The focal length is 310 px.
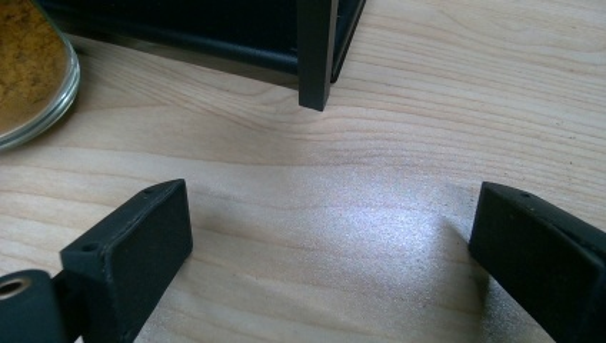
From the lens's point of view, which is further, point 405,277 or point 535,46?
point 535,46

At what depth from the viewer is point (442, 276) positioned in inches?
5.05

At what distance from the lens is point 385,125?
15.9 centimetres

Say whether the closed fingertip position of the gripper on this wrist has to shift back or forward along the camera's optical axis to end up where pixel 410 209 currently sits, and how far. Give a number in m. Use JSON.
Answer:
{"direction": "forward", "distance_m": 0.028}

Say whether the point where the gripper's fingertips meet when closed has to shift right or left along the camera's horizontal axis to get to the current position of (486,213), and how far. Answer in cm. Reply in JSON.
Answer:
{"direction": "right", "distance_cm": 4.7}

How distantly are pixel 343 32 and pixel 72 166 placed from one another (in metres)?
0.155

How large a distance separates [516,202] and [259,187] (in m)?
0.101

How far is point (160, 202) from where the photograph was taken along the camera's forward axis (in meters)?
0.081

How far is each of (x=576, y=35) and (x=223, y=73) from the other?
0.682 ft

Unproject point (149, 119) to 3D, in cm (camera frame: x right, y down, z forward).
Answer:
(-8.2, -2.8, 16.5)

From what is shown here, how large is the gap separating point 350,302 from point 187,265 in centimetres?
7.0

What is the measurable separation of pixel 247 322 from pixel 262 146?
8.0cm

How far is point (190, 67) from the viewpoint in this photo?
0.589 feet

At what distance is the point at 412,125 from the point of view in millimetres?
159

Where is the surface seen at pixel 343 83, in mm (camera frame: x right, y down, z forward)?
(23, -48, 171)

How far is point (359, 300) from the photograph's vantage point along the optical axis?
0.412 feet

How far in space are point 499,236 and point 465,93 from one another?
10.3 centimetres

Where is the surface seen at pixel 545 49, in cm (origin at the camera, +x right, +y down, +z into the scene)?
(14.0, -7.1, 17.8)

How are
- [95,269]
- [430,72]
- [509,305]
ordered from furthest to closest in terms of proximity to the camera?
[430,72] → [509,305] → [95,269]

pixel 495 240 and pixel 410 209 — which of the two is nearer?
pixel 495 240

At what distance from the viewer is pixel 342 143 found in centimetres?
15.5

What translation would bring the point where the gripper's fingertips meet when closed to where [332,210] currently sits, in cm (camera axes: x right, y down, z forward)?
(0.5, 1.1, 2.9)

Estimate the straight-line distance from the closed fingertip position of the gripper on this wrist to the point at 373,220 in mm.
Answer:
38

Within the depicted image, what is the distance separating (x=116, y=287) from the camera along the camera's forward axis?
0.213 ft

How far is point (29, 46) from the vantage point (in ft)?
0.451

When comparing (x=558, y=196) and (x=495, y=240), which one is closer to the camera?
(x=495, y=240)

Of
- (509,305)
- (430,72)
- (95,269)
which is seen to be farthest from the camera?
(430,72)
